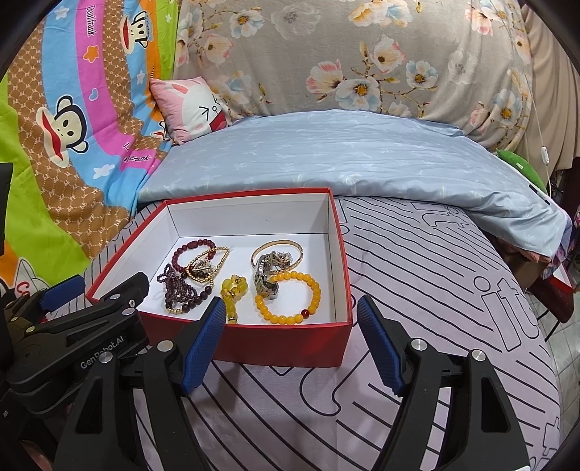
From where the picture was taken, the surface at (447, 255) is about twenty-four centimetres away.
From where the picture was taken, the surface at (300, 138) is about sixty-two centimetres away.
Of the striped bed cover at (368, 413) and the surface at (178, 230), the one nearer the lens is the striped bed cover at (368, 413).
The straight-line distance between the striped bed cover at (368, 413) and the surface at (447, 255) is twenty-one centimetres.
